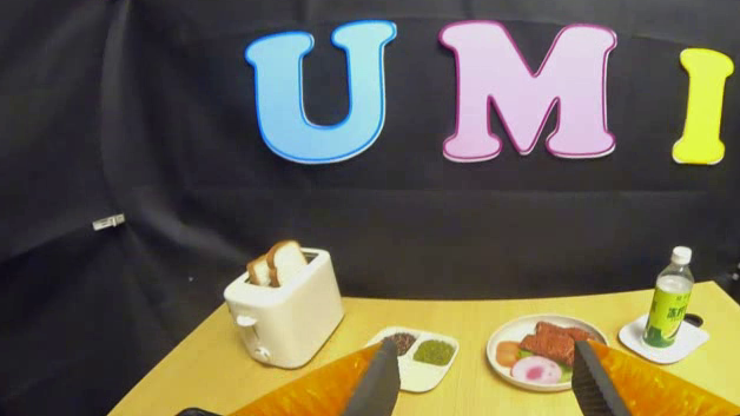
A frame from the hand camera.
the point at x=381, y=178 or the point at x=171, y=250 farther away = point at x=171, y=250
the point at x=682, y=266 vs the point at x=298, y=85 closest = point at x=682, y=266
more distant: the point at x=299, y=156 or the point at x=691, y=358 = point at x=299, y=156
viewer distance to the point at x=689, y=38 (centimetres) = 53.1
